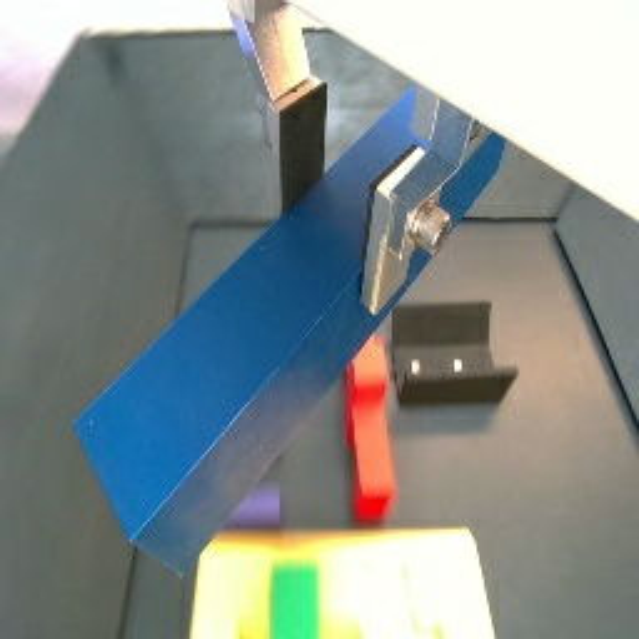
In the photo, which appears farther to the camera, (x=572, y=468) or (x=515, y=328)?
(x=515, y=328)

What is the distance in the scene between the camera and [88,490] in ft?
1.153

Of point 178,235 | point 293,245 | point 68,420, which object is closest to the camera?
point 293,245

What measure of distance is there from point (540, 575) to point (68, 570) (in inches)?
16.51

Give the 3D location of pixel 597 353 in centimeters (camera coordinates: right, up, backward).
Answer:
(35.4, -2.9, -47.9)

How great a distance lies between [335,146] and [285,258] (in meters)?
0.444

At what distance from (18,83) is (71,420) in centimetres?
62.4

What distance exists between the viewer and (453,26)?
0.062 meters

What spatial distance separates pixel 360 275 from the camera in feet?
0.511

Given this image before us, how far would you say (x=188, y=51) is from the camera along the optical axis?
1.806 ft

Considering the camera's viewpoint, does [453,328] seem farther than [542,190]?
No

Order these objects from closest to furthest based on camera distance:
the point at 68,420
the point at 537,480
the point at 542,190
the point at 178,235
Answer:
the point at 68,420, the point at 537,480, the point at 178,235, the point at 542,190

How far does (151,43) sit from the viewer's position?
54.7 centimetres

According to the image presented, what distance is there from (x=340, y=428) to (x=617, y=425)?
0.311m

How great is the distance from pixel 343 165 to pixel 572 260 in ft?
1.645

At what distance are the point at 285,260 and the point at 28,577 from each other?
0.988 ft

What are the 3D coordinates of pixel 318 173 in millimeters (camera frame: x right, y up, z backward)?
(3, 51, -178)

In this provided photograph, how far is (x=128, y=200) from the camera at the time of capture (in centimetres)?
49.5

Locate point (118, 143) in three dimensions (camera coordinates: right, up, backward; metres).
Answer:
(-0.255, 0.177, -0.512)

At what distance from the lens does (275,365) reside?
0.454 ft

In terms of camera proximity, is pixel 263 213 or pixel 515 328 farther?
pixel 263 213

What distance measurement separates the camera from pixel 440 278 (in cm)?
53.6

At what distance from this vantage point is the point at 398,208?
0.126 meters
